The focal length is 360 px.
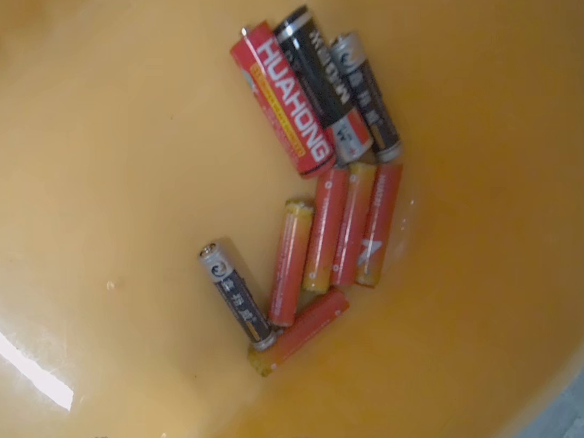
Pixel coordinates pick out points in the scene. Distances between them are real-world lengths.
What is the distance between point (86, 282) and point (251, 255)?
0.062 meters

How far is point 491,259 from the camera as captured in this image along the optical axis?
5.22 inches

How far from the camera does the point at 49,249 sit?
0.109m

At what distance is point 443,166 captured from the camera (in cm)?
14.3

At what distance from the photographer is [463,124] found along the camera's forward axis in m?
0.130

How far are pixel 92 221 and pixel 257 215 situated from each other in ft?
0.197

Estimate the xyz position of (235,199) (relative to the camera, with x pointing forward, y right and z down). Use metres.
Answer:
(0.134, -0.022, -0.006)

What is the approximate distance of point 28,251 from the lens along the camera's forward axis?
106 mm

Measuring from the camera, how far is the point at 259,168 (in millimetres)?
136

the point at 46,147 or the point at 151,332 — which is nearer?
the point at 46,147

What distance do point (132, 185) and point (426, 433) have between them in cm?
11.4

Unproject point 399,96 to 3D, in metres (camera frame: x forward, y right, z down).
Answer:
(0.139, 0.034, -0.038)

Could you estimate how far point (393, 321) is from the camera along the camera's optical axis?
14.2cm

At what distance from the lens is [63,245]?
0.364ft

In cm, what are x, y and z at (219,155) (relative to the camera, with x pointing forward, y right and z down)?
(12.9, -2.7, -2.1)

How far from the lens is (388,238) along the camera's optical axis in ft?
0.502

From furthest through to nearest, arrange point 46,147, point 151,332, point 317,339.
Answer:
point 317,339 → point 151,332 → point 46,147

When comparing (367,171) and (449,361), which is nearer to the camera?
(449,361)

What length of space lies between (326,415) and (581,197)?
0.090 metres

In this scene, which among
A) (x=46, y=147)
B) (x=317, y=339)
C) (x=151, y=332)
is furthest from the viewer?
(x=317, y=339)

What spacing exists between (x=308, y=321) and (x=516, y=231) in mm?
69

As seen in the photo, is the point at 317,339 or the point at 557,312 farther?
the point at 317,339

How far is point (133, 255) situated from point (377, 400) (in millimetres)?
93
